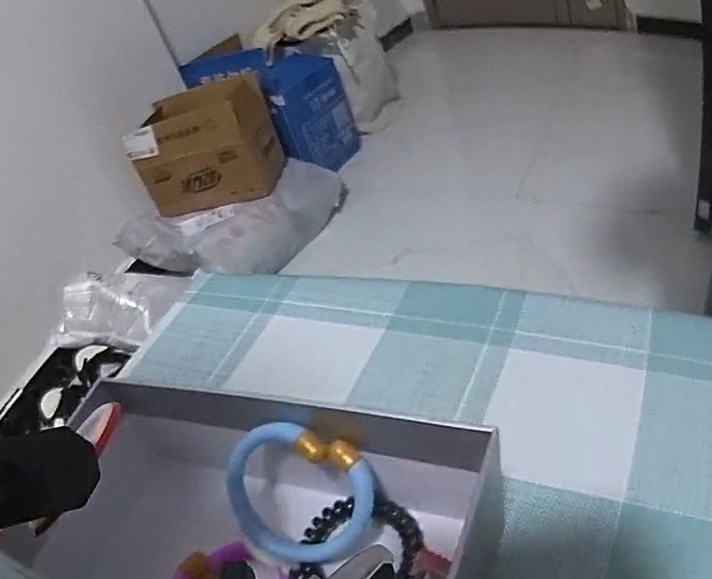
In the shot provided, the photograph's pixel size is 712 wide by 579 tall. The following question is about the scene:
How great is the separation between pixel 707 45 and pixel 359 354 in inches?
33.54

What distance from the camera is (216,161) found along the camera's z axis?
1109mm

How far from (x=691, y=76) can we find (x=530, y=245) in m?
1.132

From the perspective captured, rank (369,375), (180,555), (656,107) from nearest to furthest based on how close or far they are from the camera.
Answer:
1. (180,555)
2. (369,375)
3. (656,107)

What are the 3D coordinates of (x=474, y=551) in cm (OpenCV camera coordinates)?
(3.7, 7.6, 15.5)

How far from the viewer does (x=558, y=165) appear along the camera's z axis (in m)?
1.244

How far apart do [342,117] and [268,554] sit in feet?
4.384

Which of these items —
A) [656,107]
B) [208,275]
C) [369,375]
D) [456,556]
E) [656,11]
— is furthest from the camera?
[656,11]

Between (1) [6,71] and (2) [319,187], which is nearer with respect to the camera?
(1) [6,71]

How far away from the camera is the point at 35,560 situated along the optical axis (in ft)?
0.654

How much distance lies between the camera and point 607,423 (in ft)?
0.765

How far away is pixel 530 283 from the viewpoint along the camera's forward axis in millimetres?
959

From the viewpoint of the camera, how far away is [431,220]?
3.864 ft

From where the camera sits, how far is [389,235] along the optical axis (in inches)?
46.03

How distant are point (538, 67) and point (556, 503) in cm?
185.6

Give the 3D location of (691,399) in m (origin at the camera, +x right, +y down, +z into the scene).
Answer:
(0.156, 0.041, 0.230)

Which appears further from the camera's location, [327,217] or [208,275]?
[327,217]

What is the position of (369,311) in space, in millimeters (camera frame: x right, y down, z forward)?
(7, 13, 332)

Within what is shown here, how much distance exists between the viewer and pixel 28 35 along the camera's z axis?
933mm

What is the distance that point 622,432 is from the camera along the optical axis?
227mm

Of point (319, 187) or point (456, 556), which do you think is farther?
point (319, 187)

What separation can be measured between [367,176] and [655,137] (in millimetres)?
732

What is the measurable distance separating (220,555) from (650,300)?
33.34 inches
